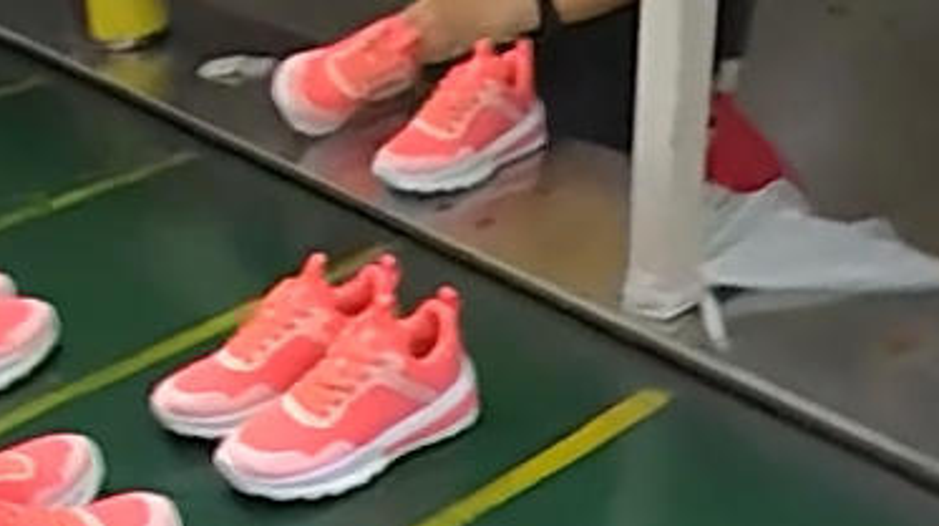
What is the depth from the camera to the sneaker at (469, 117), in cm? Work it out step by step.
Opposite edges: (380, 181), (531, 42)
True size across the line of sight ≈ 20.8 cm
Size in the image = √((531 - 380)² + (181 - 42)²) = 205 px
Focal length ≈ 1410 px
Distance = focal length · true size / size in the image = 1410 · 20.8 / 205 = 143.1 cm
